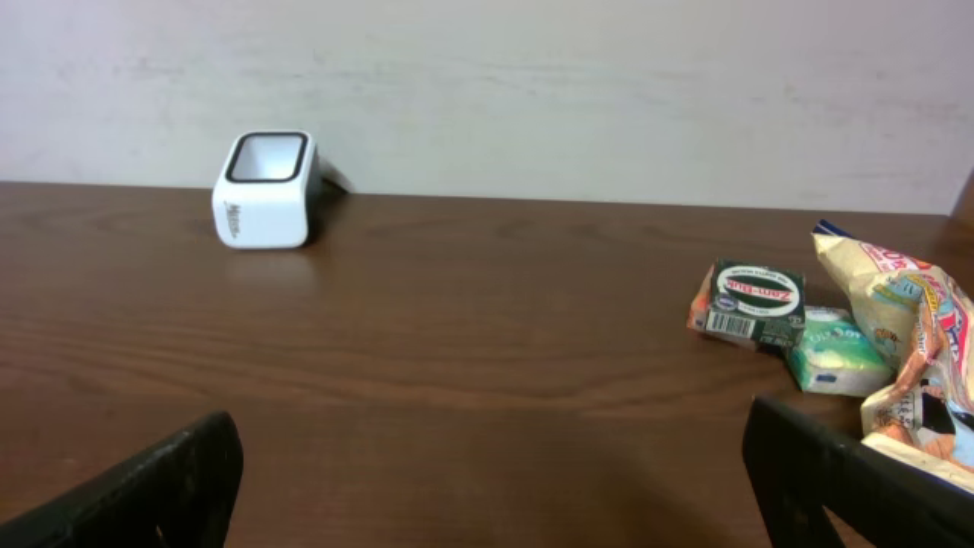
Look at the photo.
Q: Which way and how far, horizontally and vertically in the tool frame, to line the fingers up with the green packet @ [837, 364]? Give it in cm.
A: Right: 24.0cm; down: 12.4cm.
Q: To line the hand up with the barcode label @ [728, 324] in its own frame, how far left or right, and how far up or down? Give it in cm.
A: Right: 18.3cm; down: 11.9cm.
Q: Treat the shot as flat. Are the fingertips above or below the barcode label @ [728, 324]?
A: Below.
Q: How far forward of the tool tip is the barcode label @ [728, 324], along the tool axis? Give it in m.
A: Approximately 0.249m.
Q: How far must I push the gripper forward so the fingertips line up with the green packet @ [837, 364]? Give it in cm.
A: Approximately 20.6cm.
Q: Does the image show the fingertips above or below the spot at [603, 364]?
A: Below.
